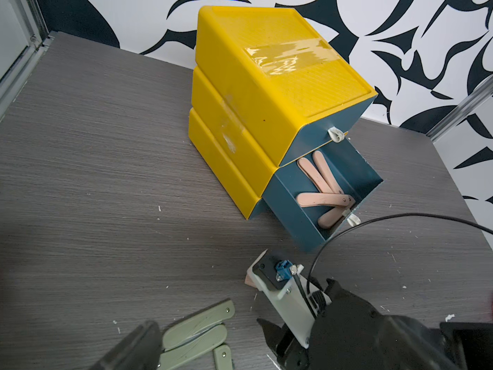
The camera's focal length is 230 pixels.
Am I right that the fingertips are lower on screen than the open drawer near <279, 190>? Yes.
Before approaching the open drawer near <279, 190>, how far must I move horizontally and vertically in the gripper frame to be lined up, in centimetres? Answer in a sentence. The alignment correction needed for the open drawer near <279, 190> in the gripper frame is 1.8cm to the right and 4.9cm down.
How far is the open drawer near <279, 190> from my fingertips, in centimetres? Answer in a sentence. The open drawer near <279, 190> sits 24.5cm from the gripper's fingertips.
